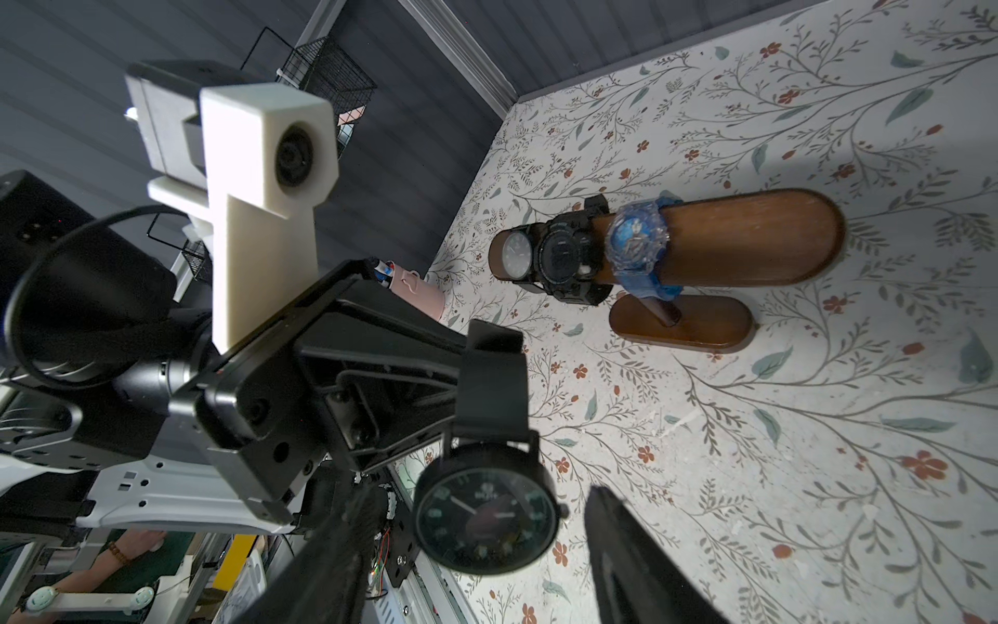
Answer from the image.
For the fingers to line up with the stand at pixel (757,237), the hand should shift 14.2 cm to the right.
The gripper's remaining advance to be level with the stand at pixel (757,237) is 11.7 cm.
The gap from the gripper tips to the watch at pixel (487,518) is around 0.7 cm.
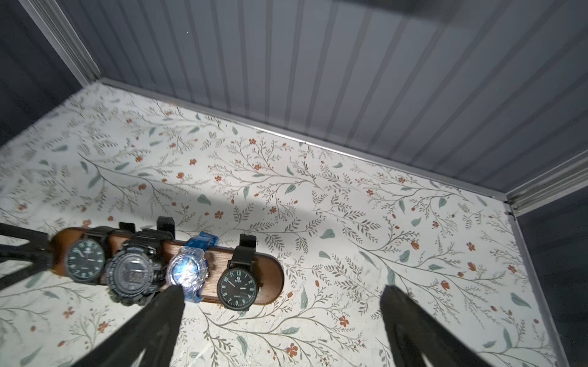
For the fingers to line up with the black round-faced watch at pixel (237,288), the hand should shift 4.7 cm to the left.
The gripper's remaining advance to be level with the black round-faced watch at pixel (237,288) is 7.1 cm.
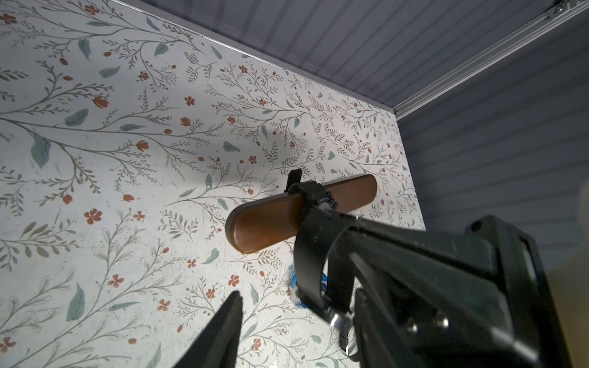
For the fingers to line up with the stand at pixel (264,227), the hand should shift 2.9 cm to the left.
The gripper's remaining advance to be level with the stand at pixel (264,227) is 10.3 cm.
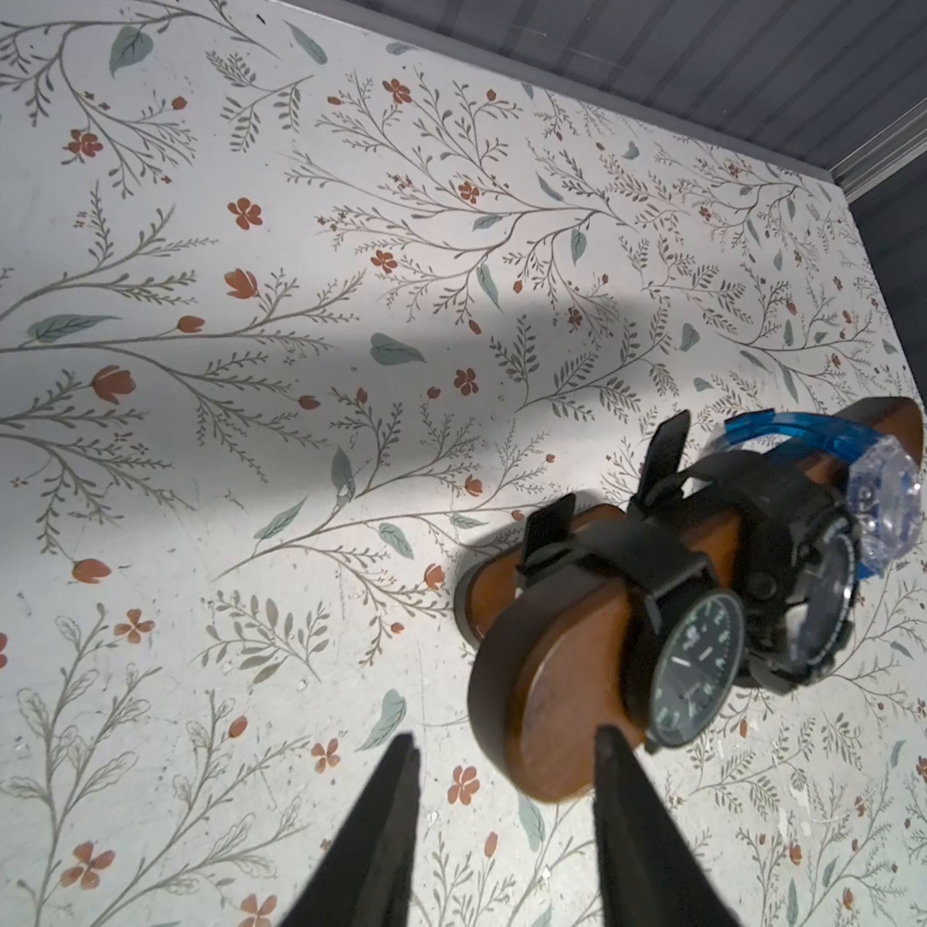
For the fingers to line up with the chunky black watch at pixel (800,561), the hand should shift 8.1 cm to the right.
The gripper's remaining advance to be level with the blue watch at pixel (887,505) is 8.7 cm.
